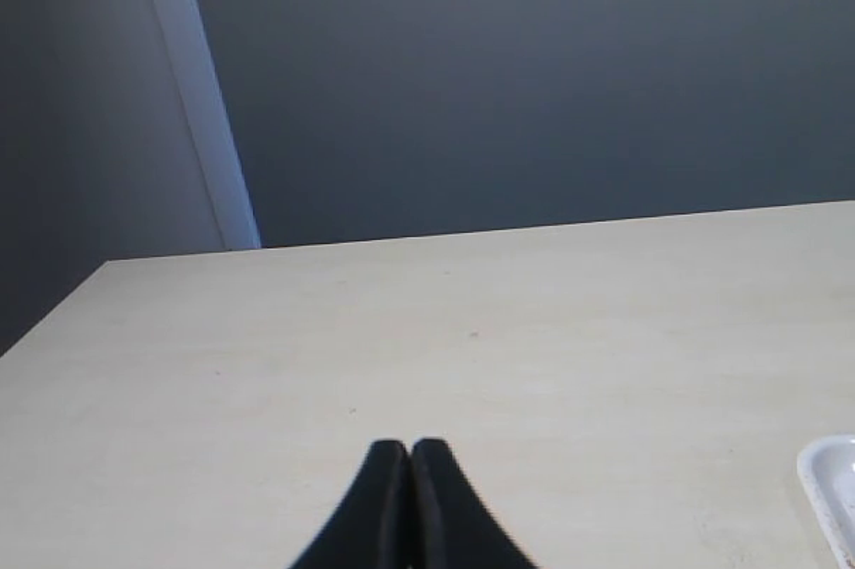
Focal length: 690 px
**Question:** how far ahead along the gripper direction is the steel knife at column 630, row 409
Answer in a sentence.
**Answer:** I can't find the steel knife in this picture.

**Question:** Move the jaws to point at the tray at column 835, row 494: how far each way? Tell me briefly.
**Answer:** 21.8 centimetres right and 14.1 centimetres down.

